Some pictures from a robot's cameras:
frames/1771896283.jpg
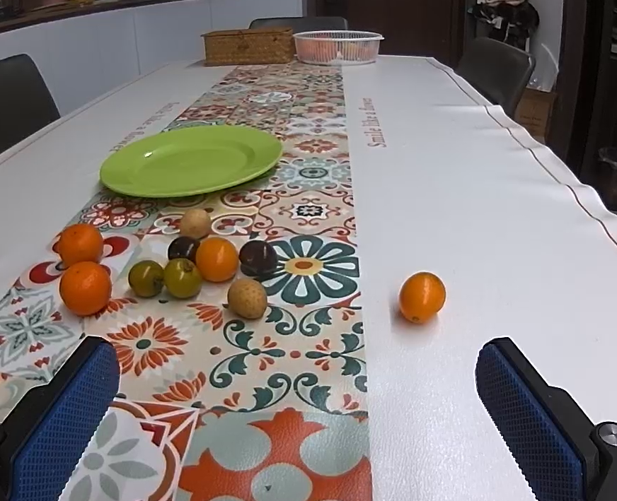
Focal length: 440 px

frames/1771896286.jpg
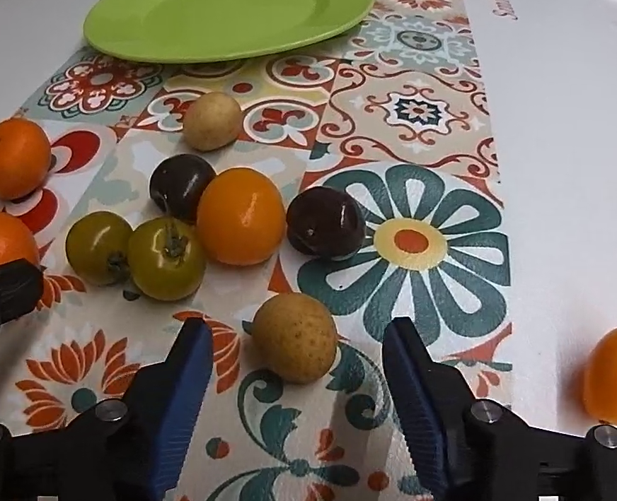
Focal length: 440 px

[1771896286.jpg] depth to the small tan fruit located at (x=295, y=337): 12 cm.
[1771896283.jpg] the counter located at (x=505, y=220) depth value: 40 cm.
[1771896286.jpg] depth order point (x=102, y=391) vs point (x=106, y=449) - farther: Point (x=102, y=391).
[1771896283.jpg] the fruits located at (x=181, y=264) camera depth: 30 cm.
